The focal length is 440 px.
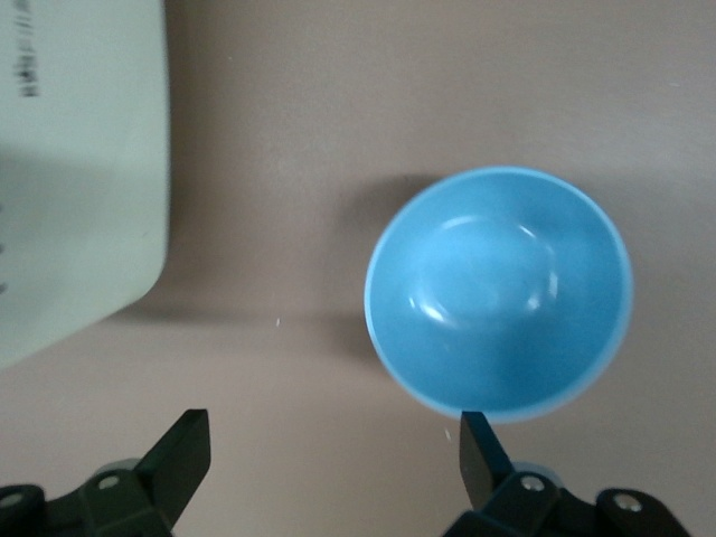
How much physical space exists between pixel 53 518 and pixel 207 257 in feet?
0.625

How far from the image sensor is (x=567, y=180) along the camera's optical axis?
0.262m

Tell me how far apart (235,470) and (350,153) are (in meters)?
0.235

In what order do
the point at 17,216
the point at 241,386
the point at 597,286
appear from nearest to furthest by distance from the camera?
the point at 17,216 < the point at 597,286 < the point at 241,386

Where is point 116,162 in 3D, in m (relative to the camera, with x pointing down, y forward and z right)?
(-0.049, 0.192, -0.109)

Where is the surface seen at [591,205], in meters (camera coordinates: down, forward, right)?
(-0.034, 0.217, 0.115)

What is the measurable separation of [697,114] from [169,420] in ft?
1.274

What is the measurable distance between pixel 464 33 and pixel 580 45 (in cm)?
6.6

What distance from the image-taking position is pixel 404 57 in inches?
9.82

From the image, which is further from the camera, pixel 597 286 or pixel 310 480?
pixel 310 480

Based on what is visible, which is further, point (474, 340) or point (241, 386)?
point (241, 386)

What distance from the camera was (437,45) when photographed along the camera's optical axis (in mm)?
247

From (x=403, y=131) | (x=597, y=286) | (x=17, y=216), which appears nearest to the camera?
(x=17, y=216)

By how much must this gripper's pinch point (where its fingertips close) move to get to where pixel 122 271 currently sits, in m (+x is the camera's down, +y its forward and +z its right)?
(-0.063, 0.044, -0.105)

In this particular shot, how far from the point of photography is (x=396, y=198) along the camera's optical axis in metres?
0.267

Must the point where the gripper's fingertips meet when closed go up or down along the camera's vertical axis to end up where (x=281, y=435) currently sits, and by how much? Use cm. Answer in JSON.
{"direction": "down", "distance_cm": 5.2}

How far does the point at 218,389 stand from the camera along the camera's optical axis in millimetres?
298

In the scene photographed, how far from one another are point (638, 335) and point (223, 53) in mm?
312

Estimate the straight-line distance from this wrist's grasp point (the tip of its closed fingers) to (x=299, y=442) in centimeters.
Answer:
15.4

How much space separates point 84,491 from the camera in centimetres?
10.4

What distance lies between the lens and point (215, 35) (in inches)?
9.83

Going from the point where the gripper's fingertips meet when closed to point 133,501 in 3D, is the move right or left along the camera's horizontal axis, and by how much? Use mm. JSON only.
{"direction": "left", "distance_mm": 42}

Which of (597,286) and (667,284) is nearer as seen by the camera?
(597,286)

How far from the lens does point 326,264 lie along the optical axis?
10.90 inches

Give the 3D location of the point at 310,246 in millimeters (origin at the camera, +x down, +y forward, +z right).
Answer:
(-17, 275, -32)

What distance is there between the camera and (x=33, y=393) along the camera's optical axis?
303 mm

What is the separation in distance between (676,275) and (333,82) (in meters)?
0.243
